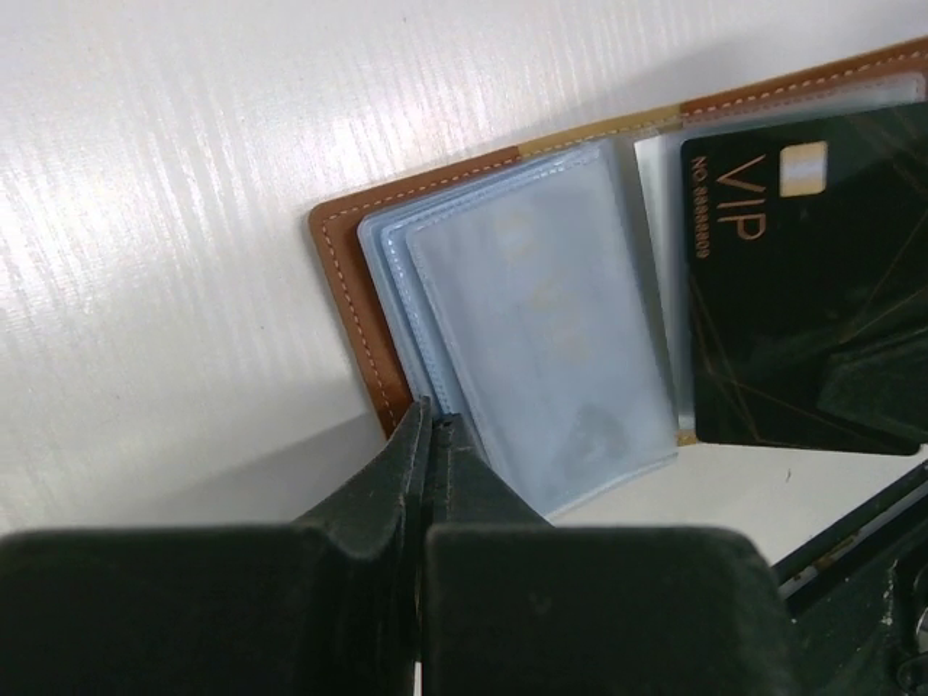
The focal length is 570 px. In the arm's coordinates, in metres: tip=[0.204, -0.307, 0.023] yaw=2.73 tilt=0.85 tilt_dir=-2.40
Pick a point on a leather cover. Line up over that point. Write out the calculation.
Leather cover: pixel (341, 276)
Spot straight below the gripper: (428, 418)
Error right in the image ≈ -0.025 m
Error up in the image ≈ 0.039 m
Image right, in the arm's axes = (cos(yaw), sin(yaw)) = (cos(2.73), sin(2.73)) = (-0.916, 0.400)
Image up, in the arm's axes = (-sin(yaw), cos(yaw)) = (-0.400, -0.916)
Move = error right × image right + error up × image up = -0.025 × (-0.916, 0.400) + 0.039 × (-0.400, -0.916) = (0.007, -0.046) m
Goal = tip + move = (0.204, -0.307) + (0.007, -0.046) = (0.211, -0.353) m
Distance to move = √(0.007² + (-0.046)²) = 0.047 m
Lined up already (within 0.02 m)? 0.047 ≥ 0.02, so no
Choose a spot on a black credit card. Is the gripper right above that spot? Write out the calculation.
Black credit card: pixel (798, 276)
Spot straight below the gripper: (428, 418)
Error right in the image ≈ 0.073 m
Error up in the image ≈ 0.040 m
Image right, in the arm's axes = (cos(yaw), sin(yaw)) = (cos(2.73), sin(2.73)) = (-0.916, 0.400)
Image up, in the arm's axes = (-sin(yaw), cos(yaw)) = (-0.400, -0.916)
Move = error right × image right + error up × image up = 0.073 × (-0.916, 0.400) + 0.040 × (-0.400, -0.916) = (-0.083, -0.007) m
Goal = tip + move = (0.204, -0.307) + (-0.083, -0.007) = (0.121, -0.314) m
Distance to move = √((-0.083)² + (-0.007)²) = 0.083 m
Lined up (within 0.02 m)? 0.083 ≥ 0.02, so no
